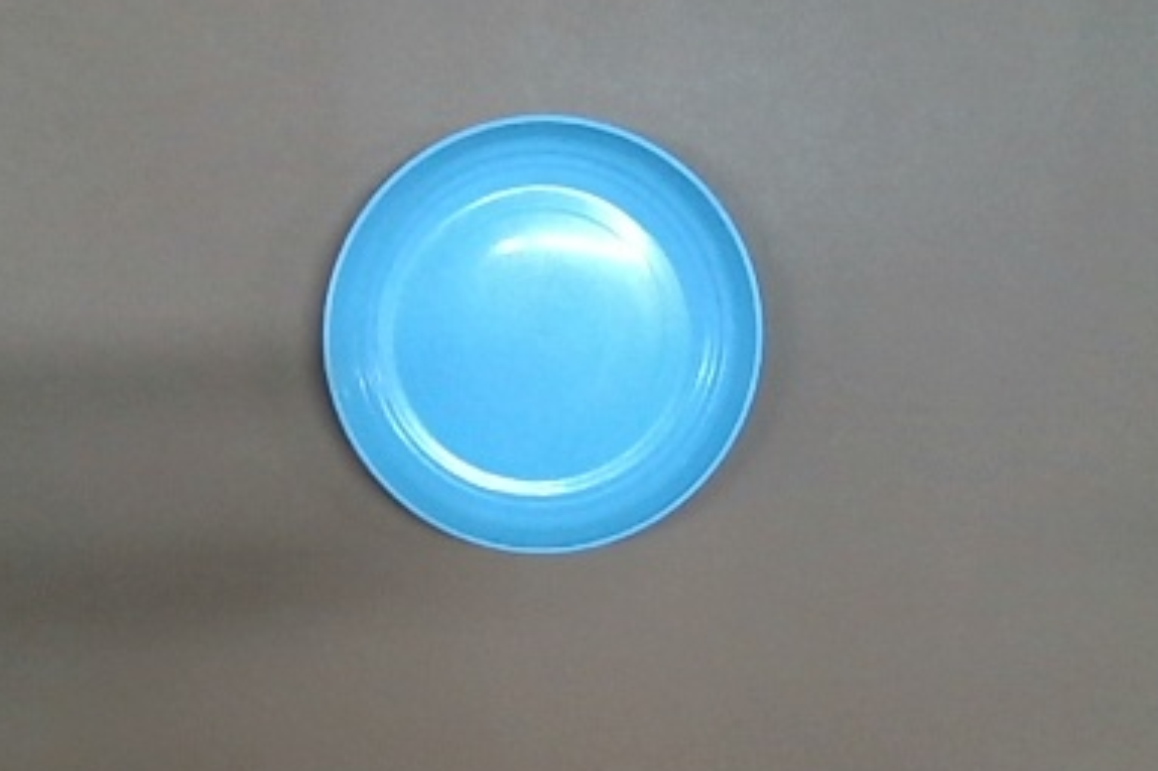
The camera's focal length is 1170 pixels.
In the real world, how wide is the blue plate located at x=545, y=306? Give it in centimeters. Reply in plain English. The blue plate located at x=545, y=306 is roughly 19.7 cm across.
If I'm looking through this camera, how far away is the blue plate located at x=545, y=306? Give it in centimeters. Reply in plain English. From the viewpoint of this photo, the blue plate located at x=545, y=306 is 54.4 cm away.
